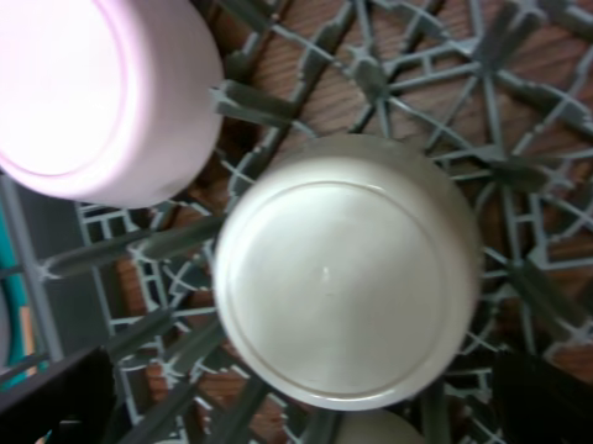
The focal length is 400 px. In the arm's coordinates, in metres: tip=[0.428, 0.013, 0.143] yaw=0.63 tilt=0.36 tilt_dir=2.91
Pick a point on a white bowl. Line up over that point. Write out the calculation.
White bowl: at (349, 257)
Spot straight below the gripper: (336, 296)
Gap right in the picture ~ 0.005 m
Gap up in the picture ~ 0.015 m
Picture right, in the arm's axes = (cos(yaw), sin(yaw)) = (cos(0.63), sin(0.63)) = (0.808, 0.589)
Picture up, in the arm's axes = (-sin(yaw), cos(yaw)) = (-0.589, 0.808)
Move = gap right * picture right + gap up * picture up = 0.005 * (0.808, 0.589) + 0.015 * (-0.589, 0.808) = (-0.005, 0.015) m
New position = tip + move = (0.428, 0.013) + (-0.005, 0.015) = (0.423, 0.028) m
Length of the move = sqrt((-0.005)**2 + 0.015**2) = 0.016 m
Lined up before the move (within 0.02 m)? 0.016 < 0.02, so yes
